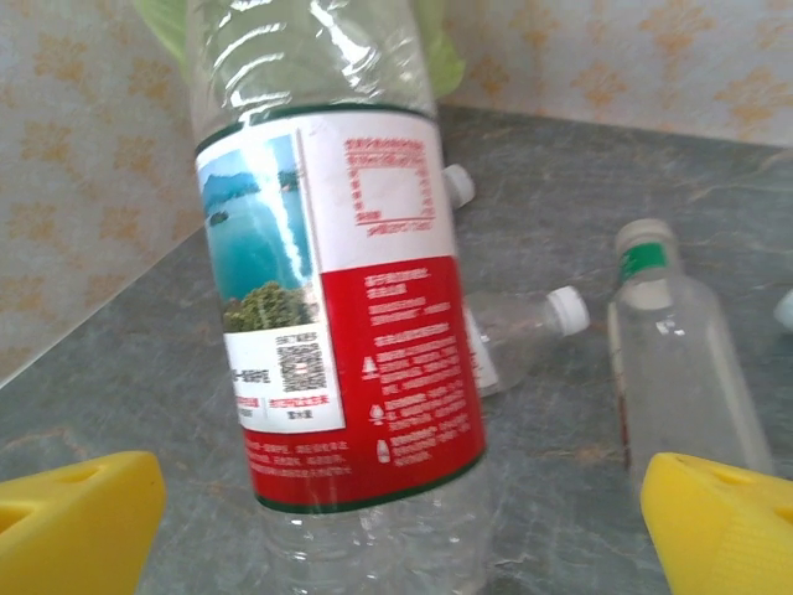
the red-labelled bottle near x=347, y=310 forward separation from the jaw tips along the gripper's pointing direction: 0.03 m
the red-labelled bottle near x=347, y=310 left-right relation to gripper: left
